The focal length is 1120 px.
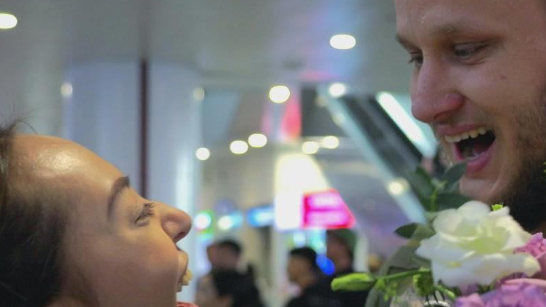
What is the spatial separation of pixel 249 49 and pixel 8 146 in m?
9.04

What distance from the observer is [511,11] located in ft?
5.00

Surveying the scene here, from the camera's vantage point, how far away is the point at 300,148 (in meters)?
23.5

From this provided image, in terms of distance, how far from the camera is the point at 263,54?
10.8 metres

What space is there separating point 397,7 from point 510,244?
0.79 metres

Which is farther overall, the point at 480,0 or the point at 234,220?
the point at 234,220

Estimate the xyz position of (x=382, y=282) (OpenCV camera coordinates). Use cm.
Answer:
(10, 12, 102)

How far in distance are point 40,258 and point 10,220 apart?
0.06m

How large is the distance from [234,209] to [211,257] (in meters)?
16.6

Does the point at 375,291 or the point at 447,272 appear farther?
the point at 375,291

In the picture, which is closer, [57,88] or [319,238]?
[57,88]

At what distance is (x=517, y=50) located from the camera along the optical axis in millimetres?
1512

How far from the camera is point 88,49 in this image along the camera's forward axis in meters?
10.5

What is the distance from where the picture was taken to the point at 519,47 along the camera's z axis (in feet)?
4.97

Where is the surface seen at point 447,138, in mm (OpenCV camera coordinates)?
(247, -21, 1579)

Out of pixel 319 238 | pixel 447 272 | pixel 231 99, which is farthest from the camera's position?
pixel 319 238

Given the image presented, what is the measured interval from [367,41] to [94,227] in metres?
8.78

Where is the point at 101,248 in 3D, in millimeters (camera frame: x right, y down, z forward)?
(-226, 126, 1507)

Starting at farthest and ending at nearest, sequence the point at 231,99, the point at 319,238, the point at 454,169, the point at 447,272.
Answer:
1. the point at 319,238
2. the point at 231,99
3. the point at 454,169
4. the point at 447,272

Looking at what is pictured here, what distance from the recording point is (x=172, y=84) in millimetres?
11172

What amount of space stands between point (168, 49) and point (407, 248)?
9.36 metres

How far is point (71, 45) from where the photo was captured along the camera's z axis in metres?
10.3

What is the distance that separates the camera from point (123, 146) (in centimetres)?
1091
